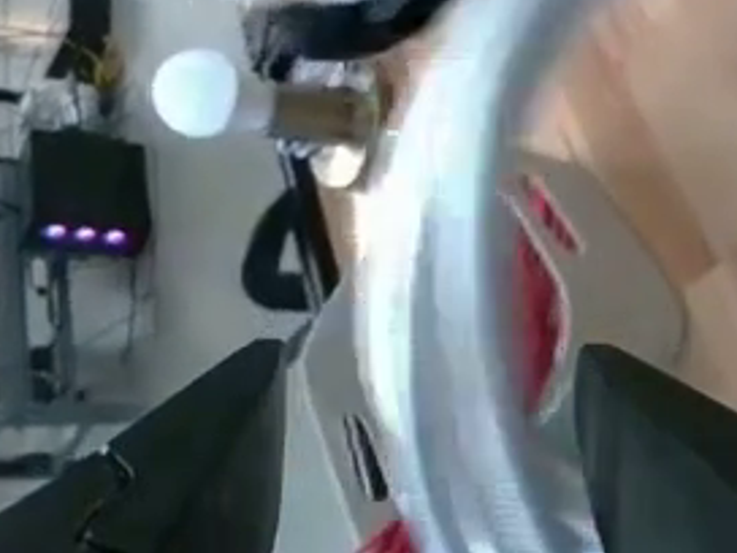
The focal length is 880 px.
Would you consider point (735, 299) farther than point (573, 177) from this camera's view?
No

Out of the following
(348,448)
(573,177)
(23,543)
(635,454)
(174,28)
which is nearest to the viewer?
(23,543)

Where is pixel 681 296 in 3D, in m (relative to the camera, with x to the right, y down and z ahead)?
(0.142, 0.009, 0.397)

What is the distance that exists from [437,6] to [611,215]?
0.792 feet

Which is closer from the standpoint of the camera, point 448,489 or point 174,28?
point 448,489

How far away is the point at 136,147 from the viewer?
12.596 ft

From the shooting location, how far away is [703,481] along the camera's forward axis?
0.076 m

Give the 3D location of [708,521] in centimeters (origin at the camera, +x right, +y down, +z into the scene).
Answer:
(2.9, 2.1, 7.6)

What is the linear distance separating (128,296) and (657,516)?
3.931 m

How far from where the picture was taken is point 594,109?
0.450m

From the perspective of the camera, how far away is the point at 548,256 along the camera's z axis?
35.9cm

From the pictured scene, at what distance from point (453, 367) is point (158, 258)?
12.044ft

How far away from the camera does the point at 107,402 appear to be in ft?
12.175

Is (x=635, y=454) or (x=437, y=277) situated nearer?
(x=635, y=454)

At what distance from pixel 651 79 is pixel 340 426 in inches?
10.14

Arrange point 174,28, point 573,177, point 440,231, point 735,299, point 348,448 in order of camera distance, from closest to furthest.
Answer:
point 440,231 → point 735,299 → point 573,177 → point 348,448 → point 174,28

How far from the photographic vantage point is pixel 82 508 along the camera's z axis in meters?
0.064

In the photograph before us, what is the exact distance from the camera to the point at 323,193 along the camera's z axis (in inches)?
27.15

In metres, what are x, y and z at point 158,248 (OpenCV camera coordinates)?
(-0.880, -0.122, 3.686)

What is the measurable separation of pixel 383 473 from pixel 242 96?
260 mm

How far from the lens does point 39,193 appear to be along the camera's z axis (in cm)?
355.9

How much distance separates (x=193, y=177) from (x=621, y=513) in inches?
134.93

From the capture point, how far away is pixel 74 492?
68 millimetres
